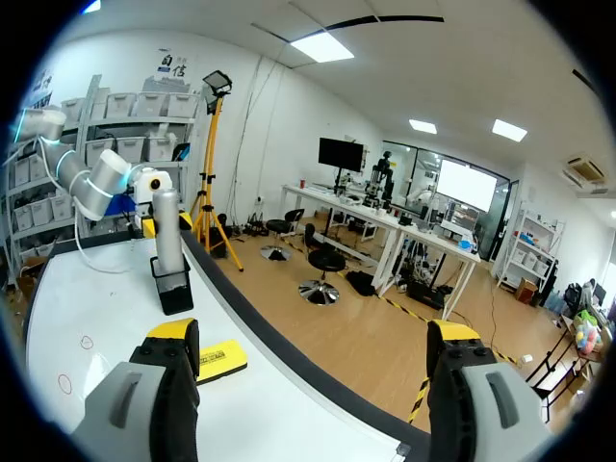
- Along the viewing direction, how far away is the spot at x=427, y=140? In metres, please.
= 4.54
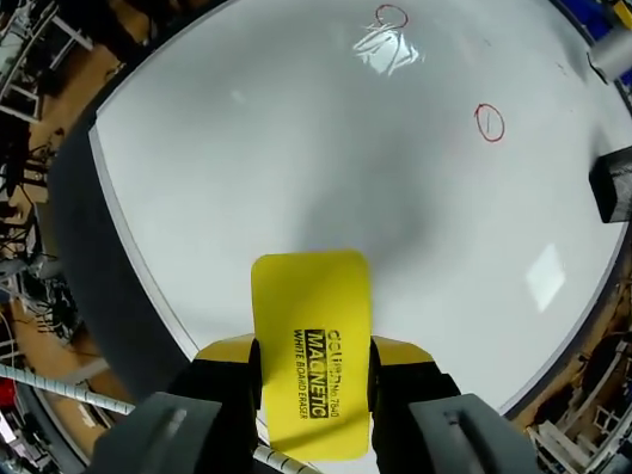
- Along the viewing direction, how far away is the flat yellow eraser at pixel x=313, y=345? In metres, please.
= 0.09
